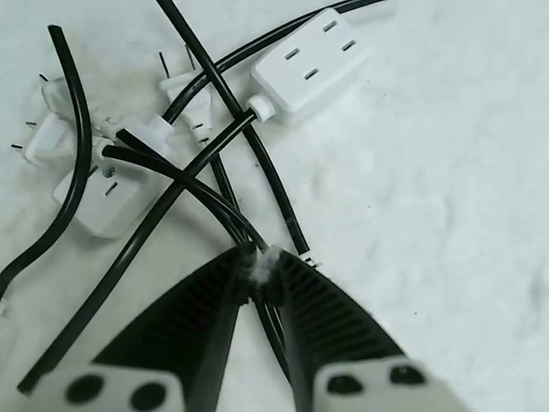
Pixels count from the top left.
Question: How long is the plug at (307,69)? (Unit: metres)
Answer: About 0.055 m

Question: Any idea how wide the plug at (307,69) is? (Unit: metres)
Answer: About 0.032 m

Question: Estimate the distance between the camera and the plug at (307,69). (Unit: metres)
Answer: About 0.163 m

